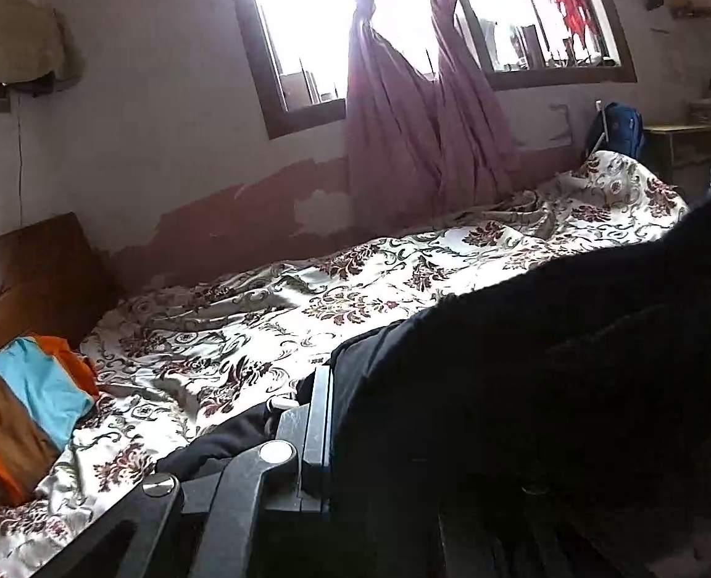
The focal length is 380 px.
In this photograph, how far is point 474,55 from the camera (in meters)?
1.26

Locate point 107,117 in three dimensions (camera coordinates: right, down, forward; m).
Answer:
(-1.044, -0.719, 1.230)

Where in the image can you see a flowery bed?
(238, 319)

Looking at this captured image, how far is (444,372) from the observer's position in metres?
0.10

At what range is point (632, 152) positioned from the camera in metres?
1.08

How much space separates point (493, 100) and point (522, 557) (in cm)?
153.4

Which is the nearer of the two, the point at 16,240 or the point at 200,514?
the point at 200,514

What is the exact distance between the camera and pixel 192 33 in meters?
1.18

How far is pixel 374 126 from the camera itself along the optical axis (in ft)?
4.32

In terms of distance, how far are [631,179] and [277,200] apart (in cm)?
131.7

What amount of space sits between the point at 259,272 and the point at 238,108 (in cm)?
66.7

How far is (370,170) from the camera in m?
1.37

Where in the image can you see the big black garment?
(595, 344)

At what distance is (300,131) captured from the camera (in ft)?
4.39

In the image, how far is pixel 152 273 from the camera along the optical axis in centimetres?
143.8

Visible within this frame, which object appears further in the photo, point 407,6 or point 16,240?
point 407,6

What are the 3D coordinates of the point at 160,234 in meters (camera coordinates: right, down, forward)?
(-0.799, -0.218, 1.401)

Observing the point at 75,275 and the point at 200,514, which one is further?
the point at 75,275

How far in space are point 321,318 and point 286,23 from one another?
4.087 ft
